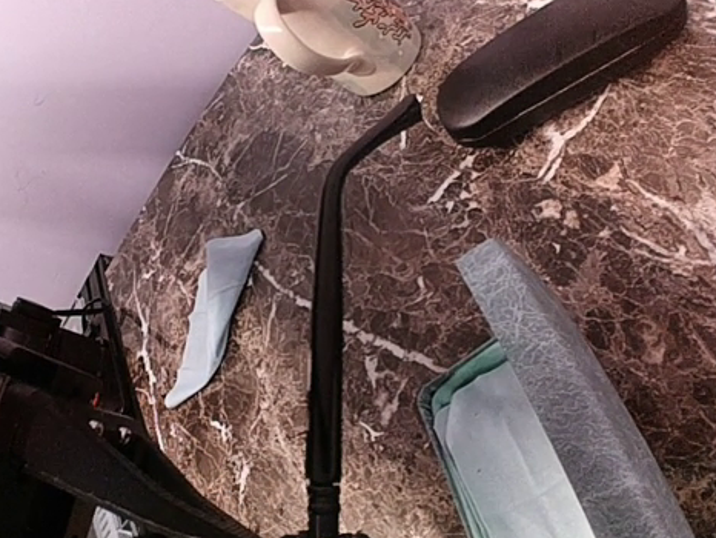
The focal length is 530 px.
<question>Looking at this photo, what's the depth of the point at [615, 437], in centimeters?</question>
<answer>12.4 cm</answer>
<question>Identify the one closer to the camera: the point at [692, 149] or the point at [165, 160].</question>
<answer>the point at [692, 149]</answer>
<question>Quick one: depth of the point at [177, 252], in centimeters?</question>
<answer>51.9 cm</answer>
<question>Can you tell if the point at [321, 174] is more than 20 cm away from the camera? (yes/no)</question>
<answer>yes</answer>
